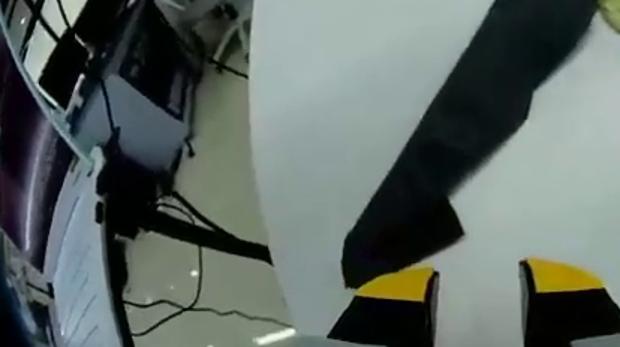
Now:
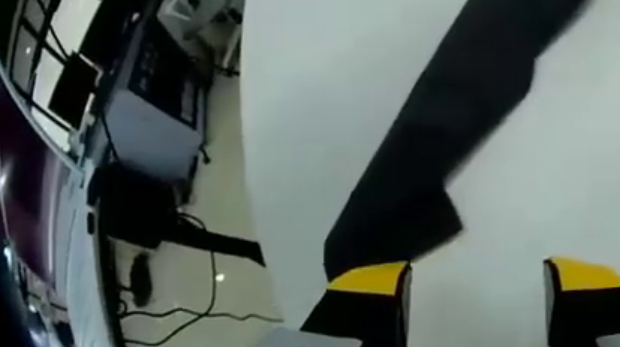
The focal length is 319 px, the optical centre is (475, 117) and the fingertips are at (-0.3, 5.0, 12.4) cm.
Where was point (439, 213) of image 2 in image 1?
[445, 222]
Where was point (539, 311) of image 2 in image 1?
[516, 313]
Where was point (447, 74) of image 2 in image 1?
[455, 99]
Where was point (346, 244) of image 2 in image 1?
[362, 250]
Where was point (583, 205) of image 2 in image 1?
[569, 221]
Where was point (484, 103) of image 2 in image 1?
[487, 128]
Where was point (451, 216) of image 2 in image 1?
[454, 224]
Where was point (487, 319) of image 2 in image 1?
[483, 317]
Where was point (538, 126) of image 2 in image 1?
[534, 149]
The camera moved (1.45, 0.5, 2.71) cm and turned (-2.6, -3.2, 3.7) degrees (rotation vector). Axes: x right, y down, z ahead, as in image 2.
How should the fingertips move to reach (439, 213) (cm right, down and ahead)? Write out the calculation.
In image 1: (445, 222)
Lens distortion: small
Without the rotation = (445, 222) rotated by (2.6, 3.2, -3.7) degrees = (469, 207)
Shift in x = 469 - 439 = 30 px
Pixels from centre = 469 - 475 = -6 px
Depth = (focal length × move right - pixels from centre × move ahead) / shift = (319 × 1.45 - (-6) × 2.71) / 30 = (462.55 - (-16.26)) / 30 = 478.81 / 30 = 16.0 cm
Right of the camera ≈ -1.9 cm
Down from the camera ≈ 5.0 cm
From the fingertips = (right, down, depth) - fingertips = (-1.9, 5.0, 16.0) - (-0.3, 5.0, 12.4) = (-1.6, 0.0, 3.6) cm
Would closing now pinch that exact spot? no
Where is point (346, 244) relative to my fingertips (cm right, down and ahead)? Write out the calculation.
In image 1: (362, 250)
Lens distortion: large, but it has little effect on this depth
Without the rotation = (362, 250) rotated by (2.6, 3.2, -3.7) degrees = (391, 237)
Shift in x = 391 - 346 = 45 px
Pixels from centre = 391 - 475 = -84 px
Depth = (focal length × move right - pixels from centre × move ahead) / shift = (319 × 1.45 - (-84) × 2.71) / 45 = (462.55 - (-227.64)) / 45 = 690.19 / 45 = 15.3 cm
Right of the camera ≈ -7.1 cm
Down from the camera ≈ 6.9 cm
From the fingertips = (right, down, depth) - fingertips = (-7.1, 6.9, 15.3) - (-0.3, 5.0, 12.4) = (-6.8, 1.9, 2.9) cm
Would closing now pinch that exact spot? no
